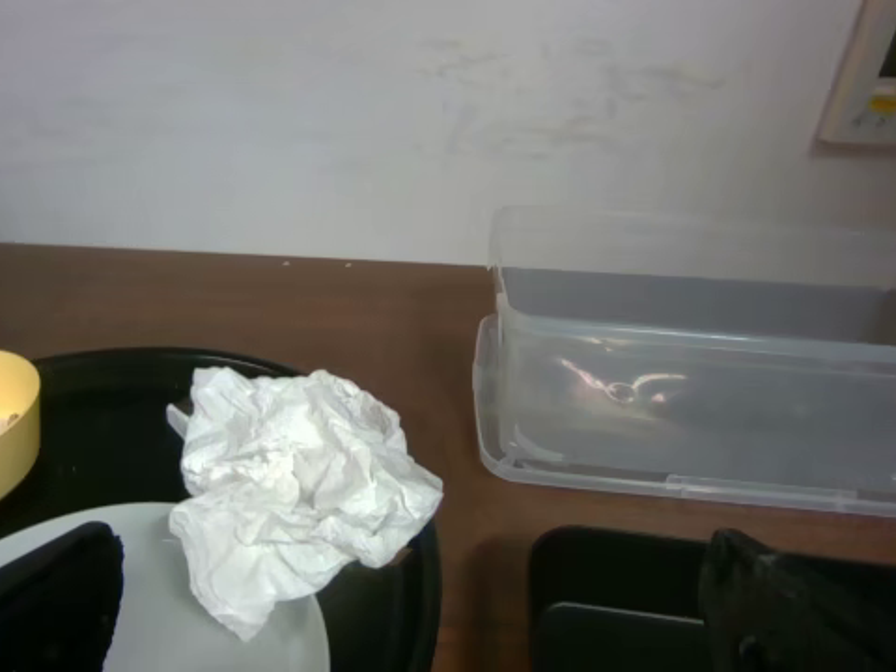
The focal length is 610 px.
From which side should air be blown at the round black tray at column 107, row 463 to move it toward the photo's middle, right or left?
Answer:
left
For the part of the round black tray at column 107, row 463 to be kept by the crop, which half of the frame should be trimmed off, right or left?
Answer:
right
